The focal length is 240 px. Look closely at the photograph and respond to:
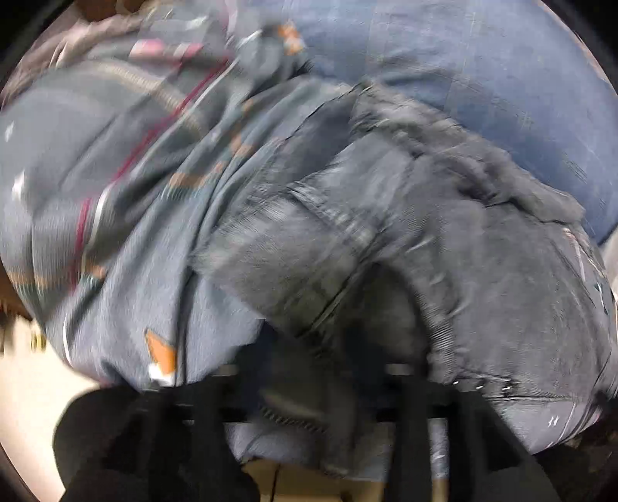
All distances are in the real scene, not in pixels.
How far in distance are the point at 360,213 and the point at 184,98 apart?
195mm

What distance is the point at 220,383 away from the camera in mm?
71

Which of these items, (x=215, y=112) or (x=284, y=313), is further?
(x=215, y=112)

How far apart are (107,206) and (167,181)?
50 mm

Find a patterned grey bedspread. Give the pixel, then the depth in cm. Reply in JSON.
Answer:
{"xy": [115, 162], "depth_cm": 11.7}

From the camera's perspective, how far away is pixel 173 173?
14.7cm

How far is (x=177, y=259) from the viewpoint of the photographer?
5.15 inches

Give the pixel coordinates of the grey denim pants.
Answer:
(425, 239)

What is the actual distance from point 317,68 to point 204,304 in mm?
446

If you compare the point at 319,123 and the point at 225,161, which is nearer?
the point at 225,161

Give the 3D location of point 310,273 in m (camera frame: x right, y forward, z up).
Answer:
(0.001, 0.117, -0.005)

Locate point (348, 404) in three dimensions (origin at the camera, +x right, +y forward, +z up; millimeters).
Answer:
(19, 97, -66)

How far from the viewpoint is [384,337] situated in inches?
4.22

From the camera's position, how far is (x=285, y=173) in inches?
6.86

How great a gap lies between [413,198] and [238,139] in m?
0.156

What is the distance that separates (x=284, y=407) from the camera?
9.4 cm

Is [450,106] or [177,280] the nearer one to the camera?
[177,280]

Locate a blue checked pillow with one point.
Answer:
(482, 77)

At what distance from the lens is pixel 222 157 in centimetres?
17.2

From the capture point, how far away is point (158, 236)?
13.3cm
